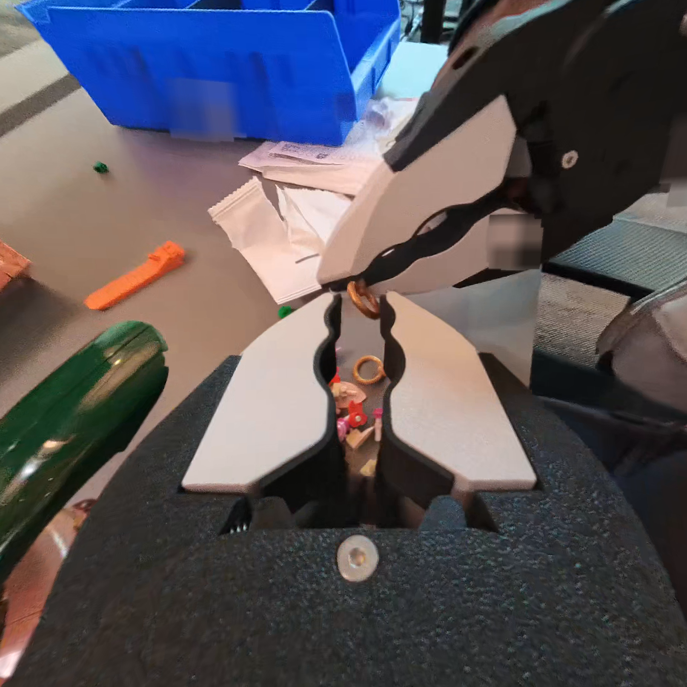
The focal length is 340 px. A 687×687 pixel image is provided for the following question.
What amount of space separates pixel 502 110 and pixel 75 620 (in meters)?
0.15

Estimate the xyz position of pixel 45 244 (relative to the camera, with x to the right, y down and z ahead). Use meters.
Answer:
(-0.243, -0.083, 0.286)

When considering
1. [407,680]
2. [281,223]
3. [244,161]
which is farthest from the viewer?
[244,161]

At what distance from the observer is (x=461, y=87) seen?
0.315 ft

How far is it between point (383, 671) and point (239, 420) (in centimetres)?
5.0

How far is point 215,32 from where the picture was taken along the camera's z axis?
0.26 meters

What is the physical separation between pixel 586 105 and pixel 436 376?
10.0 cm

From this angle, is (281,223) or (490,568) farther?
(281,223)

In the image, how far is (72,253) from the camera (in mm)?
278

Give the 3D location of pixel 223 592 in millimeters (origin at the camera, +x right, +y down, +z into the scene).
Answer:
(-16, 33, 50)

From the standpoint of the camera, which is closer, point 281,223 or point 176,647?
point 176,647

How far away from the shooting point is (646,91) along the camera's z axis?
9.9 centimetres

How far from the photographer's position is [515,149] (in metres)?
0.12

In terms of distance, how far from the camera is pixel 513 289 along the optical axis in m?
0.23

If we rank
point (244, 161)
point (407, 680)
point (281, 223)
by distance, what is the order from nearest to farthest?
1. point (407, 680)
2. point (281, 223)
3. point (244, 161)

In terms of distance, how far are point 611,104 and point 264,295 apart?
20.6 centimetres

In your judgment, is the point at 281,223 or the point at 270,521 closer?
the point at 270,521

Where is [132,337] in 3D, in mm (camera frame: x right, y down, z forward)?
(-63, -2, 105)

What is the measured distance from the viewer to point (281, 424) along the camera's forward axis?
0.08 metres

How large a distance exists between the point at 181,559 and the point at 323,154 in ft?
1.10

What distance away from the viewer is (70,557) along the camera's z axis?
0.06 meters

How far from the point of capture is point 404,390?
84 millimetres

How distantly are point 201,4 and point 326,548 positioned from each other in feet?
1.63
